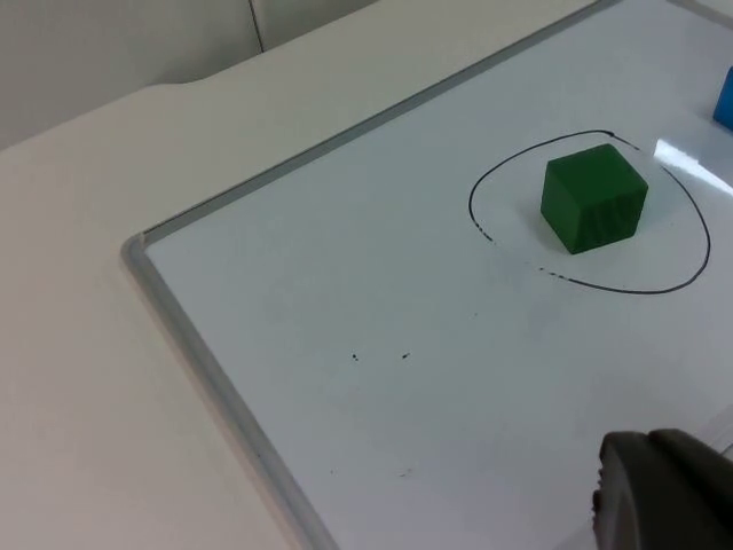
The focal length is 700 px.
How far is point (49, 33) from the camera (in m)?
0.62
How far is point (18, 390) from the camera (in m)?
0.47
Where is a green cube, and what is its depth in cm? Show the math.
Location: (594, 201)
Endpoints: (542, 214), (645, 181)
Size in pixels = √((645 - 542)² + (214 - 181)²) = 108 px
Real size ≈ 7.4 cm
Distance from the camera = focal length · real size / size in pixels = 700 · 7.4 / 108 = 48.0 cm
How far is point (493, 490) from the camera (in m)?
0.39
